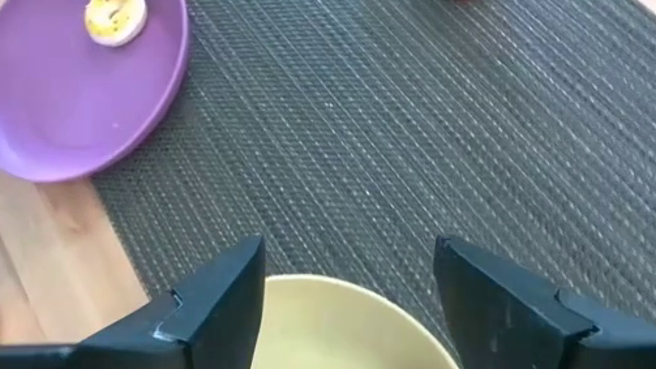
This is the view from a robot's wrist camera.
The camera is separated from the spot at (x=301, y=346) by 25.0 cm.
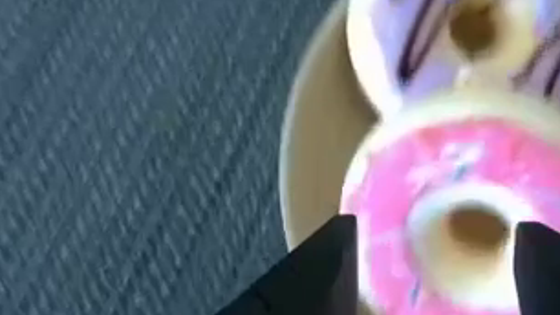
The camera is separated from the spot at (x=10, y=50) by 24.7 cm.
